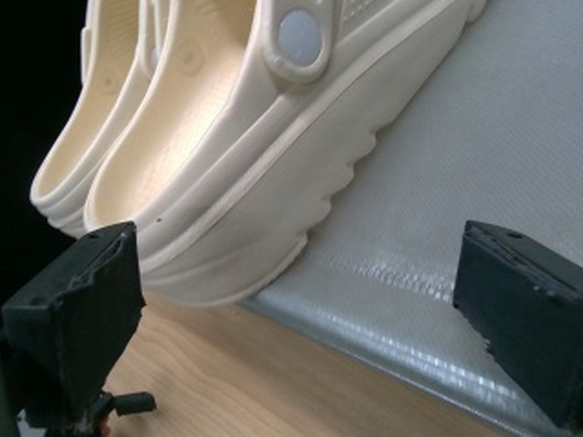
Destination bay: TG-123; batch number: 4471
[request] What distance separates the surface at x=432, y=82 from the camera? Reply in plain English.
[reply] The surface at x=432, y=82 sits 6.4 inches from the camera.
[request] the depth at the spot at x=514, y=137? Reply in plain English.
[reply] The camera sees the spot at x=514, y=137 at a depth of 5.2 inches.
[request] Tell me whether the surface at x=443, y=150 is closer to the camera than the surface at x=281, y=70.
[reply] no
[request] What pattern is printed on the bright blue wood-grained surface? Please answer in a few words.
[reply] It is light brown, not blue.
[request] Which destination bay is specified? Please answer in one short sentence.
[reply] The destination bay is TG-123.
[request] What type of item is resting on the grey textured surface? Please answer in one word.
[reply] Clogs
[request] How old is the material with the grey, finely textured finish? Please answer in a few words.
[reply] The photo cannot show its age.
